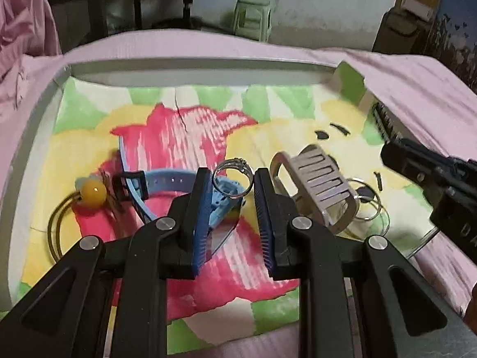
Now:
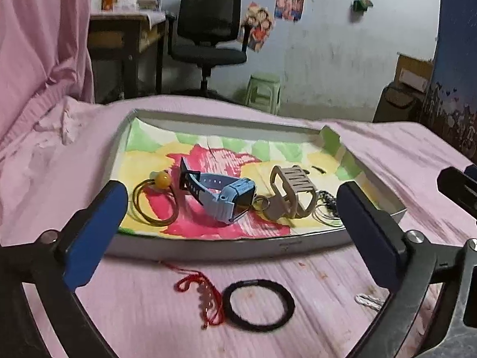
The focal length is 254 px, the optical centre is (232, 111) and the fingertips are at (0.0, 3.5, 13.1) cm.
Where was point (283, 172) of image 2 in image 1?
[293, 164]
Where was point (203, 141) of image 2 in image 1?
[169, 96]
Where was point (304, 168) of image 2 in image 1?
[320, 128]
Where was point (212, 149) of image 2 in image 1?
[182, 110]
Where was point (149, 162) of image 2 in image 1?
[84, 150]
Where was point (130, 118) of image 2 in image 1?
[59, 80]
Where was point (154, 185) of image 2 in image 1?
[83, 202]
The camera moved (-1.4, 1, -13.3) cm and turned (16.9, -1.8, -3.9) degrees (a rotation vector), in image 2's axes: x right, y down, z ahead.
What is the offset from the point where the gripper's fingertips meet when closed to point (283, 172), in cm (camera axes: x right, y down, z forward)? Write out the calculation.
In image 1: (293, 164)
Lens distortion: small
Without the rotation = (293, 164) rotated by (-16.9, 1.8, 3.9) degrees = (302, 256)
Parallax in y = 256 − 172 = 84 px
Pixels from centre = 256 − 111 = 145 px
Depth = (focal length × move down − pixels from centre × move ahead) ÷ parallax = (254 × 1 − 145 × (-13.3)) ÷ 84 = (254 − (-1928.5)) ÷ 84 = 2182.5 ÷ 84 = 26.0 cm
Right of the camera ≈ 5.4 cm
Down from the camera ≈ 6.4 cm
Offset = (right, down, depth) − fingertips = (5.4, 6.4, 26.0) − (0.0, 3.5, 13.1) = (5.4, 2.9, 12.9) cm
Between the fingers? no
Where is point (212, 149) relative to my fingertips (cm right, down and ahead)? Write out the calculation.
In image 1: (182, 110)
Lens distortion: small
Without the rotation = (182, 110) rotated by (-16.9, 1.8, 3.9) degrees = (186, 183)
Parallax in y = 183 − 149 = 34 px
Pixels from centre = 183 − 111 = 72 px
Depth = (focal length × move down − pixels from centre × move ahead) ÷ parallax = (254 × 1 − 72 × (-13.3)) ÷ 34 = (254 − (-957.6)) ÷ 34 = 1211.6 ÷ 34 = 35.6 cm
Right of the camera = (x − centre x) × depth ÷ focal length = (212 − 232) × 35.6 ÷ 254 = -2.8 cm
Down from the camera = (y − centre y) × depth ÷ focal length = (149 − 111) × 35.6 ÷ 254 = 5.3 cm
Offset = (right, down, depth) − fingertips = (-2.8, 5.3, 35.6) − (0.0, 3.5, 13.1) = (-2.8, 1.8, 22.5) cm
Between the fingers? no
